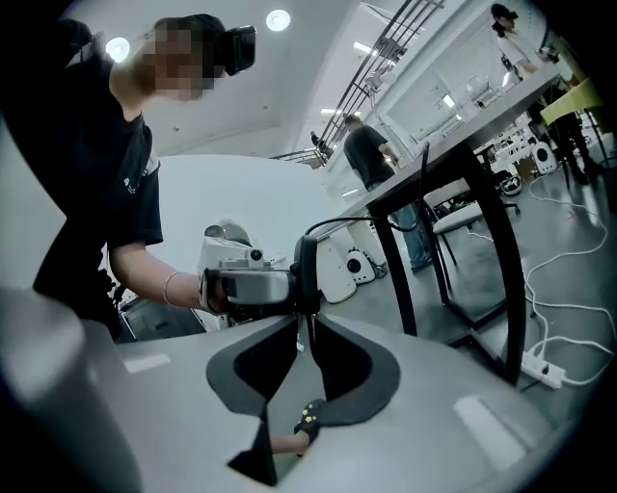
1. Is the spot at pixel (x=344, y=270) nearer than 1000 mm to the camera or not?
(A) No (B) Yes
(A) No
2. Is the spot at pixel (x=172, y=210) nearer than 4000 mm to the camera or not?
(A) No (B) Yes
(B) Yes
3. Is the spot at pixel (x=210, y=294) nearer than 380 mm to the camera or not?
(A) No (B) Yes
(B) Yes
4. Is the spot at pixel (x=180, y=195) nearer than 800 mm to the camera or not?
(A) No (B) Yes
(A) No
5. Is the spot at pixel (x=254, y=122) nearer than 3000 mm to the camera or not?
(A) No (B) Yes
(A) No
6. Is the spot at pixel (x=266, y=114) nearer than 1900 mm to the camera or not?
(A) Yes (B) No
(B) No
